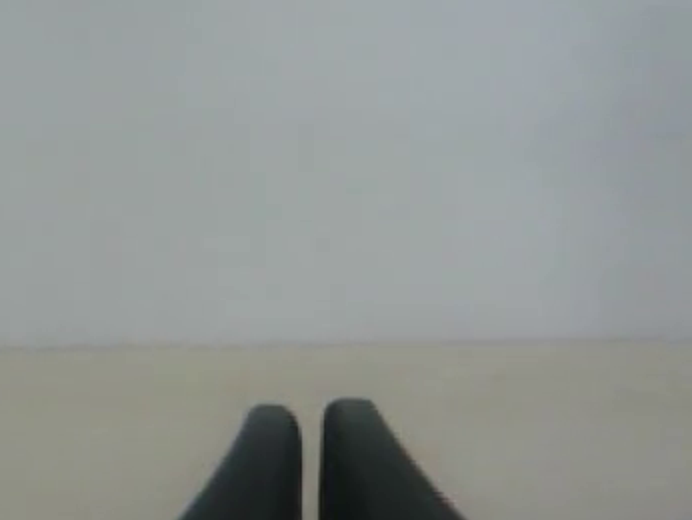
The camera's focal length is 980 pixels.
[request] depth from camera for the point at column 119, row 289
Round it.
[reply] Around 69 centimetres
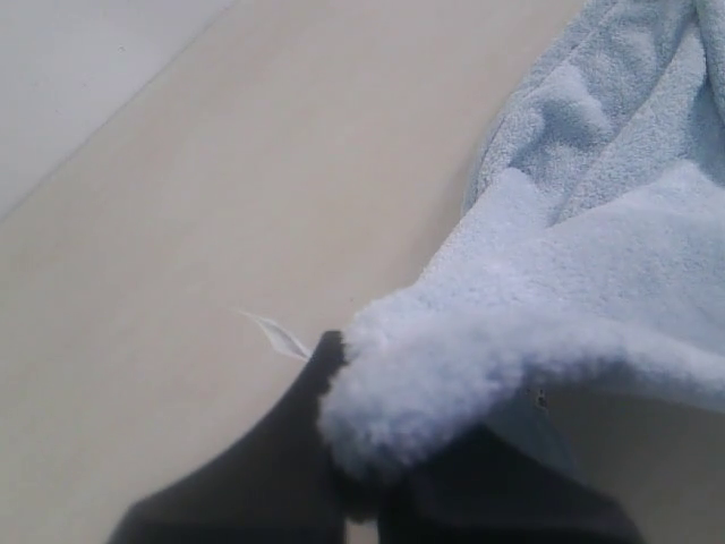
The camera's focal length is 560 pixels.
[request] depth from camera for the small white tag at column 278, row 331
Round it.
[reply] Around 42 centimetres
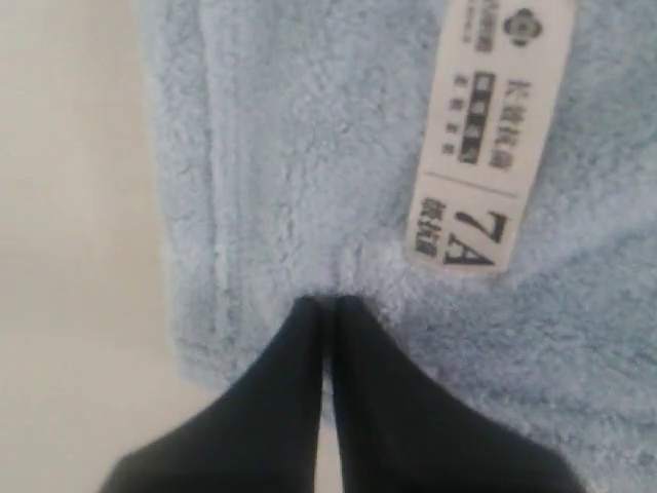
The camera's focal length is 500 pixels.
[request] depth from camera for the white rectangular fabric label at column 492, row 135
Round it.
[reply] Around 9 centimetres
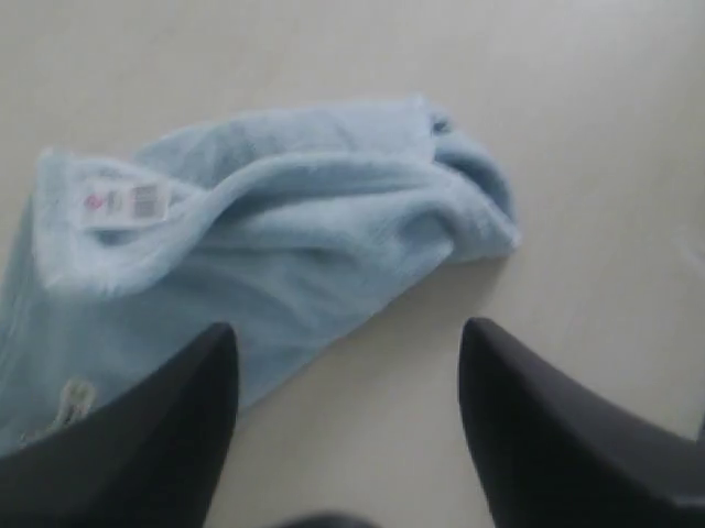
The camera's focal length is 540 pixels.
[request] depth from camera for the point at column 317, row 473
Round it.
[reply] Around 31 centimetres
